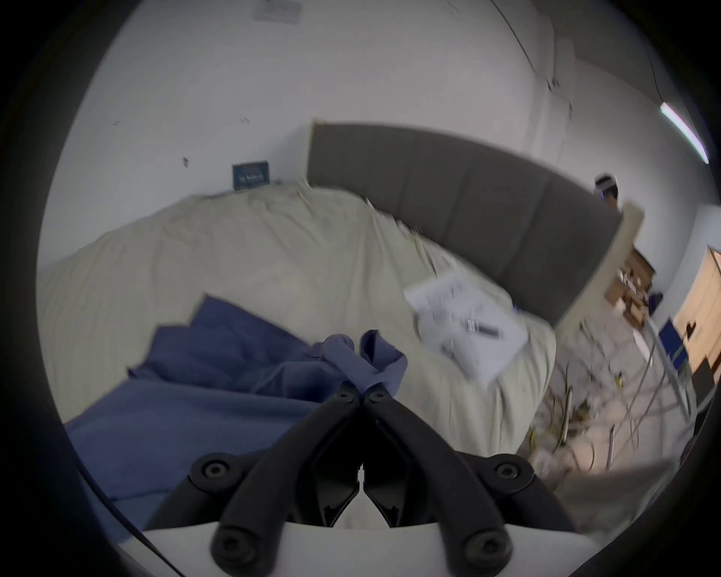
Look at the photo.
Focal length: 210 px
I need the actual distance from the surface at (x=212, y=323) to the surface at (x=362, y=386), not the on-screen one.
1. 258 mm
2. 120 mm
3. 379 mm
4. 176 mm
1
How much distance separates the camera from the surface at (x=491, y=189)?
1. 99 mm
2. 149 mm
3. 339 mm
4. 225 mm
3
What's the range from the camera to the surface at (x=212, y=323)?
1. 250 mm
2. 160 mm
1
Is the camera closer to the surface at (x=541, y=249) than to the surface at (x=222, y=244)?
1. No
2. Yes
2
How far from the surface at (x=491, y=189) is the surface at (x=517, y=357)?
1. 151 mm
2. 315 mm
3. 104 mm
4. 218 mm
2
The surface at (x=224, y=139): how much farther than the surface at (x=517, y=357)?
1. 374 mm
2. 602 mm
1
